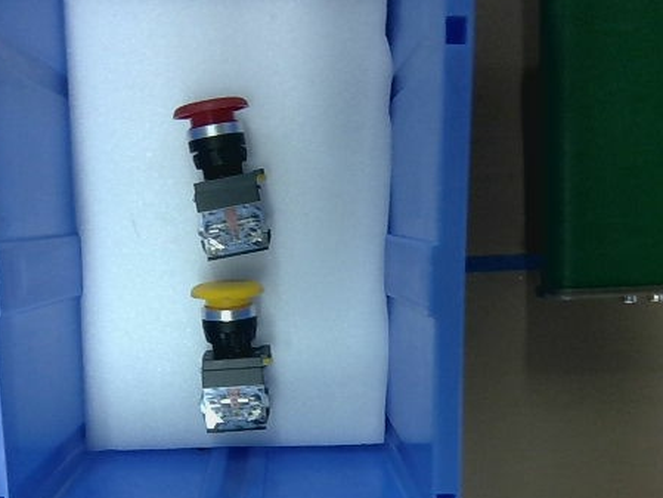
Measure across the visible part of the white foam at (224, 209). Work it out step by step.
Actual size ≈ 16.9 cm
Opposite edges: (79, 213), (388, 206)
Size in pixels = √((388 − 79)² + (213 − 206)²) = 309 px
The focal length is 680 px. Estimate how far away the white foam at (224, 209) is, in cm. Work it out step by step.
Depth = focal length × actual size / size in pixels = 680 × 16.9 / 309 = 37.2 cm
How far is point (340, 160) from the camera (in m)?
0.37
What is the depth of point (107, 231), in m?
0.38
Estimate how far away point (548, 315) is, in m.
0.42
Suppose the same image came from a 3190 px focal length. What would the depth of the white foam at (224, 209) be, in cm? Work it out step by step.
Depth = focal length × actual size / size in pixels = 3190 × 16.9 / 309 = 174.5 cm
